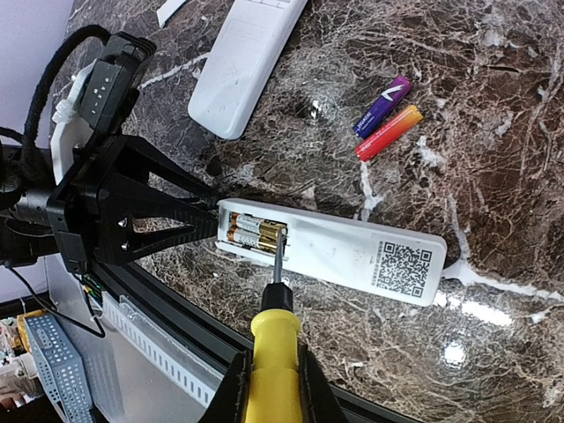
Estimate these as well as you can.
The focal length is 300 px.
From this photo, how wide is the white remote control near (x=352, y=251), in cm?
4 centimetres

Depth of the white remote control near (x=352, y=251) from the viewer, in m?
Depth: 0.16 metres.

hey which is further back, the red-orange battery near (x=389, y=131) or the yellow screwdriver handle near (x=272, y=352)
The red-orange battery is the farther one.

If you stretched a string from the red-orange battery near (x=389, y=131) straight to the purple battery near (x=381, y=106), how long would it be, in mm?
Roughly 15 millimetres.

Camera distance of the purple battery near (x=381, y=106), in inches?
6 inches, roughly.

